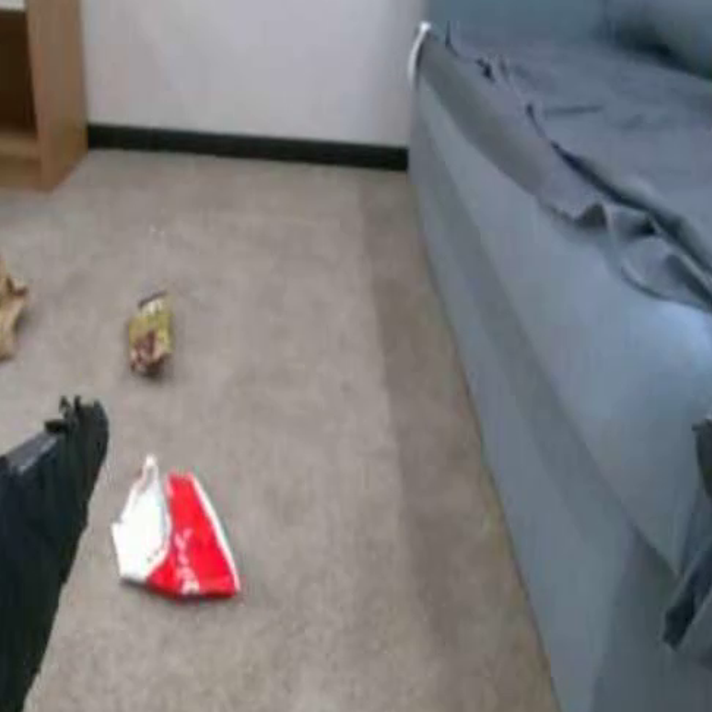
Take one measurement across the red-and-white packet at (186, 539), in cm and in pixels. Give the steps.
Real size ≈ 12.9 cm
Endpoints: (122, 510), (235, 562)
Size in pixels = √((235 - 122)² + (562 - 510)²) = 124 px
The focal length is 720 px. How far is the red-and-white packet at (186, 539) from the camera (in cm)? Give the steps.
Distance from the camera = focal length × real size / size in pixels = 720 × 12.9 / 124 = 74.9 cm
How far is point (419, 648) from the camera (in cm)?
66.0
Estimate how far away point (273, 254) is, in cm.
136.9
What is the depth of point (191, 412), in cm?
92.8
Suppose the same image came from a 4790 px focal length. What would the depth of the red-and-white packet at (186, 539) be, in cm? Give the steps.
Distance from the camera = focal length × real size / size in pixels = 4790 × 12.9 / 124 = 498.3 cm
